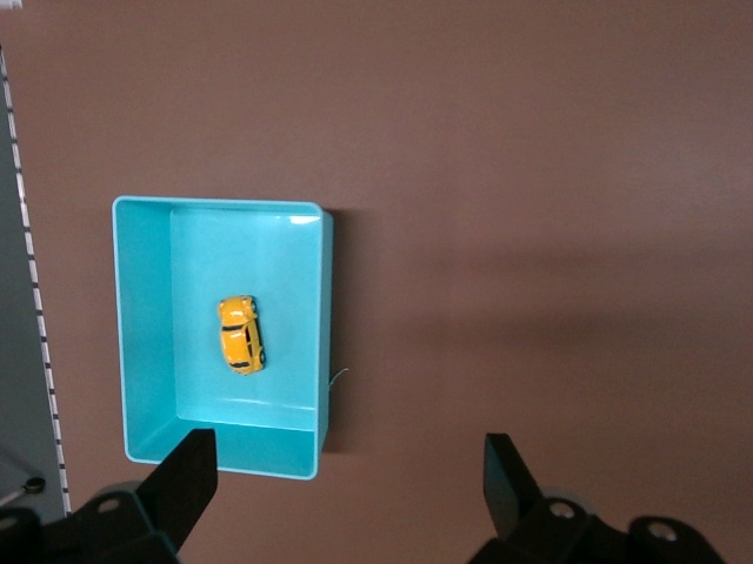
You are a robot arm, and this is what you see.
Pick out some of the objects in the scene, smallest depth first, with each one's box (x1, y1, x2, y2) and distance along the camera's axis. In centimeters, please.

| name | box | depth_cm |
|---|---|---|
| yellow toy car | [218, 295, 266, 375] | 59.7 |
| blue plastic bin | [113, 196, 333, 479] | 62.4 |

